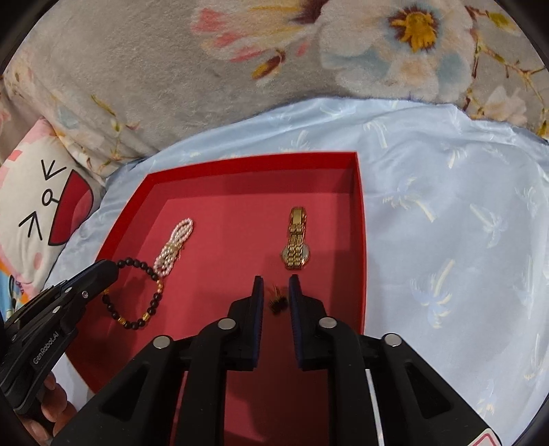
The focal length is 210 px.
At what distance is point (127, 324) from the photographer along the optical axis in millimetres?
159

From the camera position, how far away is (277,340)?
0.444ft

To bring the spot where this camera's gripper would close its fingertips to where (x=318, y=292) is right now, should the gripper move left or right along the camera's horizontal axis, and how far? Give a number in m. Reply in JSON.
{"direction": "right", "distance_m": 0.030}

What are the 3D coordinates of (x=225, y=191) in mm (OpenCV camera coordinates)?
(-55, -44, 228)

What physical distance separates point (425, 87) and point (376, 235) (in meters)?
0.238

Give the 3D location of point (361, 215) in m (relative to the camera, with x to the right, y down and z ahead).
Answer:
(0.054, -0.009, 0.127)

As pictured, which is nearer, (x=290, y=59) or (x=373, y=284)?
(x=373, y=284)

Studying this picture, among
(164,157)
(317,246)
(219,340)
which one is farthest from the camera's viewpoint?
(164,157)

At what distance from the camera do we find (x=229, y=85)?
24.0cm

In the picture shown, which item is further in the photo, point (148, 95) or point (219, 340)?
point (148, 95)

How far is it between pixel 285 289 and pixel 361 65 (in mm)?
273

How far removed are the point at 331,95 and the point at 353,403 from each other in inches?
12.29

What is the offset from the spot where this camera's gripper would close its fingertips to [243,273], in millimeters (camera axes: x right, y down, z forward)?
(-28, -1, 43)

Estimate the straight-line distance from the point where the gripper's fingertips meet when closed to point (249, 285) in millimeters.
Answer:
43

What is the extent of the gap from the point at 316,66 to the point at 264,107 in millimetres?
100

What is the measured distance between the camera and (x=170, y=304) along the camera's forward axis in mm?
170

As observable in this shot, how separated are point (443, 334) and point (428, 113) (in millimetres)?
262

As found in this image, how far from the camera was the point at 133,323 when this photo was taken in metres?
0.159

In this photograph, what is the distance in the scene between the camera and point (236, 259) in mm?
182

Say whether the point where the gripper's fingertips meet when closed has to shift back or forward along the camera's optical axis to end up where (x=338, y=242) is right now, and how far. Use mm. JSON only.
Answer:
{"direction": "forward", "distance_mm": 39}

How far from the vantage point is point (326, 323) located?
73 mm

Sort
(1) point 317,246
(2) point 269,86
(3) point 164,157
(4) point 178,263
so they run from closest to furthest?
(1) point 317,246, (4) point 178,263, (2) point 269,86, (3) point 164,157

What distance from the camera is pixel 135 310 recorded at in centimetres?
17.2

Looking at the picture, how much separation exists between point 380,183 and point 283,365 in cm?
17.4

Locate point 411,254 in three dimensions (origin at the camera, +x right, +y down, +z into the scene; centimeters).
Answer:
(10.7, 1.9, 14.2)

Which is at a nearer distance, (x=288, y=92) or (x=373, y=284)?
(x=373, y=284)

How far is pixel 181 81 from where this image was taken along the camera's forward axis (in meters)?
0.226
